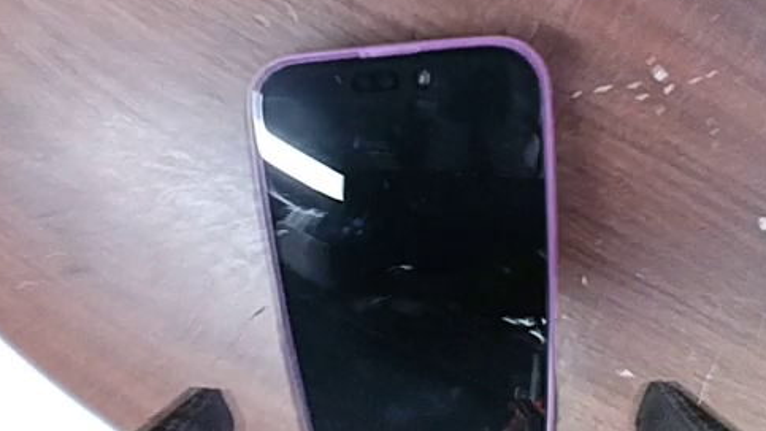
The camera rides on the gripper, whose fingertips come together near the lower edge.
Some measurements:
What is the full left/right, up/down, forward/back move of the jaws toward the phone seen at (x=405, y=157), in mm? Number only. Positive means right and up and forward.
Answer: -6, 32, 51
